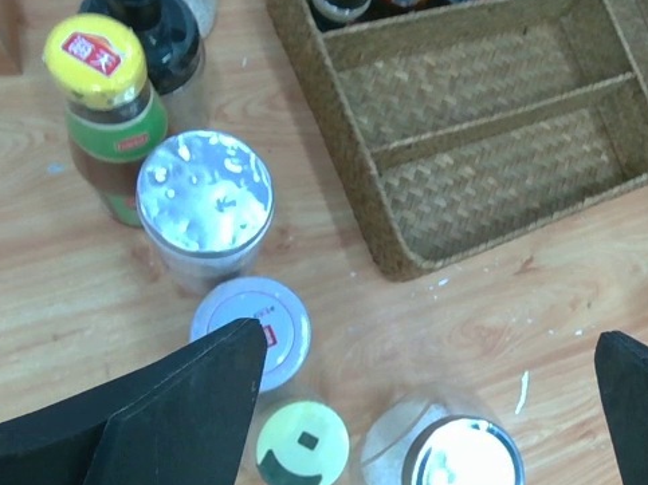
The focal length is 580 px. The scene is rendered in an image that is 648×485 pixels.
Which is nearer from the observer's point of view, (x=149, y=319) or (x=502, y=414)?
(x=149, y=319)

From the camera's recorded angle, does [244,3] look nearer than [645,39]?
Yes

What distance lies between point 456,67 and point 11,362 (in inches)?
14.89

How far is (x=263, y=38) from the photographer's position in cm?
45.0

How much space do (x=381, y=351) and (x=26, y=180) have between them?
255 mm

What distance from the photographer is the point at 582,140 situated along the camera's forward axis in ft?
1.587

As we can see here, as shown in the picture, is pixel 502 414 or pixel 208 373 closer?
pixel 208 373

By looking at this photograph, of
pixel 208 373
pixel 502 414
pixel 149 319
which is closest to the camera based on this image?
pixel 208 373

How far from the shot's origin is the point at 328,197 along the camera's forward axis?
0.434m

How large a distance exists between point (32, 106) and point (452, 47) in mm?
309

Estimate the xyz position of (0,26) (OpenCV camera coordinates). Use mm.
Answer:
(-184, -126, 377)

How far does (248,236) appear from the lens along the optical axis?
26.7 cm

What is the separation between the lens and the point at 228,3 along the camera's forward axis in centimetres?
45.0

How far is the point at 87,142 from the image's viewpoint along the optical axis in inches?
10.67

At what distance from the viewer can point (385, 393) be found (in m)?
0.413

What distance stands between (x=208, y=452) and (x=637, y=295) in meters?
0.454

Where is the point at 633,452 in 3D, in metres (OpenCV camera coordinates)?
(0.062, 0.042, 0.106)

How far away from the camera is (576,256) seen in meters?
0.461

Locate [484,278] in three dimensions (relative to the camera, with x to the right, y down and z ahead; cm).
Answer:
(12.7, 2.8, 44.3)

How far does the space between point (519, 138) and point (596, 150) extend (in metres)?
0.077

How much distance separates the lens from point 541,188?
1.531 ft

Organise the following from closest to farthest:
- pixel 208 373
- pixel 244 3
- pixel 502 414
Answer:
pixel 208 373
pixel 502 414
pixel 244 3

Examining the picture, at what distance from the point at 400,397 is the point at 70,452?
0.358 m
